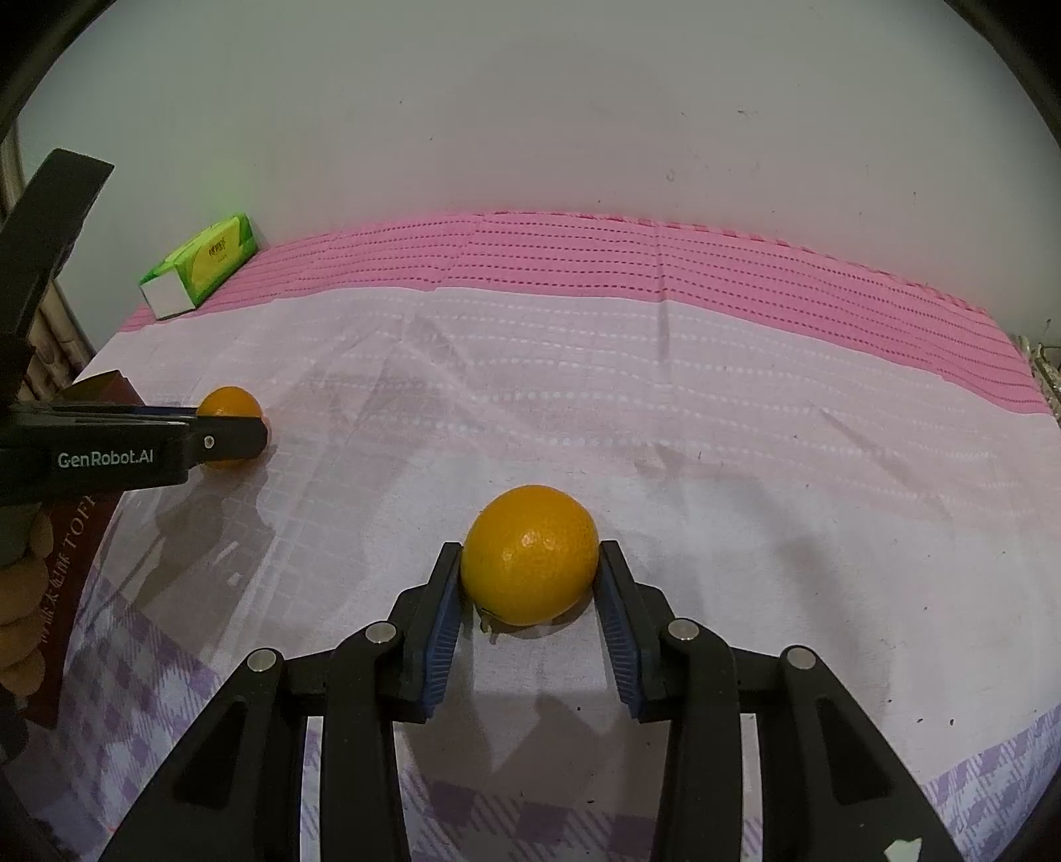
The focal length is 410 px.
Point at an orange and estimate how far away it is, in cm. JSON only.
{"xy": [528, 561], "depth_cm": 9.7}
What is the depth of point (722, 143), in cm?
23.8
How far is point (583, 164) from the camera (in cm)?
28.5
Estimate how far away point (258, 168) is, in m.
0.302
